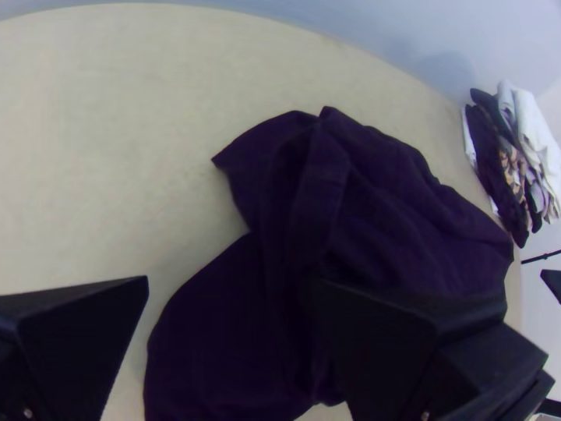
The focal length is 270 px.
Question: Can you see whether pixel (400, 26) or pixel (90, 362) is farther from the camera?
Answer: pixel (400, 26)

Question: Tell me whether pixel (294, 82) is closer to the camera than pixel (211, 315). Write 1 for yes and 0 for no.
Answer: 0

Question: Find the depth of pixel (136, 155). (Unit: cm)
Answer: around 19 cm

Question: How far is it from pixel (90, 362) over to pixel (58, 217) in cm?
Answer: around 15 cm

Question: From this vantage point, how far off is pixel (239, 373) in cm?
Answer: around 14 cm

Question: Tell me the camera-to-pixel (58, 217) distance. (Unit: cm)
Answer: around 15 cm

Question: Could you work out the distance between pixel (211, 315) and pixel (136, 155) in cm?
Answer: around 13 cm

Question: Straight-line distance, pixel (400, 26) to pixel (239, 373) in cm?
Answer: around 65 cm

